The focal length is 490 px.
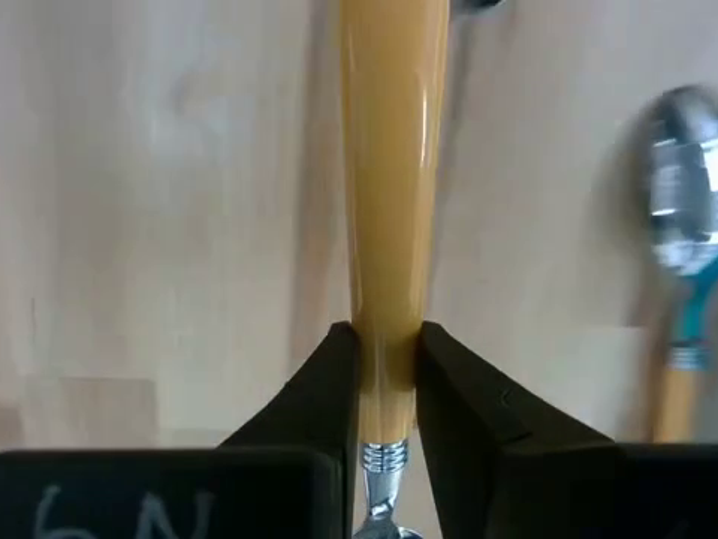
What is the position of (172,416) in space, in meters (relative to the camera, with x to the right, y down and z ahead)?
(-0.064, 0.050, 0.165)

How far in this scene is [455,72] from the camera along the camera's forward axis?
14.3 cm

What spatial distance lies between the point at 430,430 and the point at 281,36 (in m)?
0.11

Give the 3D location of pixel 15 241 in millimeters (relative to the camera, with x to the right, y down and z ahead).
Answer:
(-101, -8, 139)

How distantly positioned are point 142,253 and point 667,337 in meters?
0.19

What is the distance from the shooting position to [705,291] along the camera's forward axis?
168 mm

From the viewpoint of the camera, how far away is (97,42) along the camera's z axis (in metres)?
0.13

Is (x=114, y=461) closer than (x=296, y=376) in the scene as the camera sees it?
Yes

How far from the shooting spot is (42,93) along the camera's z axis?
5.03 inches

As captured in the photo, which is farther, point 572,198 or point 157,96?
point 572,198

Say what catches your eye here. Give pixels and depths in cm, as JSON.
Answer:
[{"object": "orange-handled spoon", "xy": [388, 178], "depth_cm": 9.3}]

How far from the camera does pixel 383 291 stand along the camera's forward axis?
0.10 metres

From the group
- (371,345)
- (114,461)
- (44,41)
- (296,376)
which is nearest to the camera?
(114,461)

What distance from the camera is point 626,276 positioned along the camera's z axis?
0.17 m

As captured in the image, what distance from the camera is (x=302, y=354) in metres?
0.17

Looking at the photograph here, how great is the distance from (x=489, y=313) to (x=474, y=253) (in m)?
0.02

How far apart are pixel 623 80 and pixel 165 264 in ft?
0.50

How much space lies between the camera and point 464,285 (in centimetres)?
16.6
